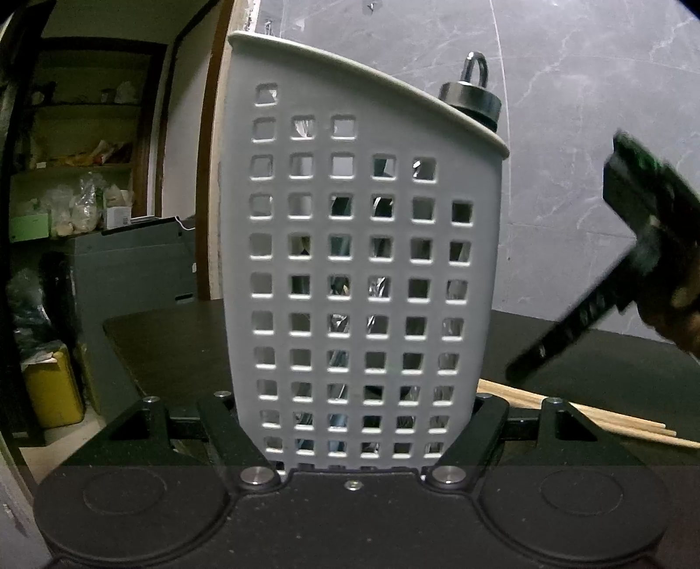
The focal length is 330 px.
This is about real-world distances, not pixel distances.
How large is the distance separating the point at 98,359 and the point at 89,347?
50mm

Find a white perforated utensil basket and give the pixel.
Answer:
(363, 263)

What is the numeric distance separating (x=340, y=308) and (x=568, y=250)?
46.8 cm

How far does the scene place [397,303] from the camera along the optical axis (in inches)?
3.34

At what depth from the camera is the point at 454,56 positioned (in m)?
0.455

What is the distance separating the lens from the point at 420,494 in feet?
0.175

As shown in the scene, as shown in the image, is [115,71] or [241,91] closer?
[241,91]

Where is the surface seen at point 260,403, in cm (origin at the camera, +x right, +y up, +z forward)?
(-2.7, -3.0, 9.2)

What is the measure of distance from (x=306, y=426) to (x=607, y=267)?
48.7 centimetres

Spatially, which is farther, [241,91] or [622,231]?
[622,231]

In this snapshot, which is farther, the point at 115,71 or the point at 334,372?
the point at 115,71

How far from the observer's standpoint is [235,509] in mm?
48

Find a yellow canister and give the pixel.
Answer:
(53, 390)

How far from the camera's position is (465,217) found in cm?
8.1

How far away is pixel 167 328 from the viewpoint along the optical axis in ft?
1.181

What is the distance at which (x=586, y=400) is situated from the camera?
0.204m

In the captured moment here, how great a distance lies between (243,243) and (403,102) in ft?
0.179

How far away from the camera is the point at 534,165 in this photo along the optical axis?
16.58 inches

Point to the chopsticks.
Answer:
(613, 420)

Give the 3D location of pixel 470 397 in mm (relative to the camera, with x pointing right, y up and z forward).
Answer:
(35, -29, 91)

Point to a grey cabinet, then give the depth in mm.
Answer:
[131, 267], 882 mm

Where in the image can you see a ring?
(470, 103)
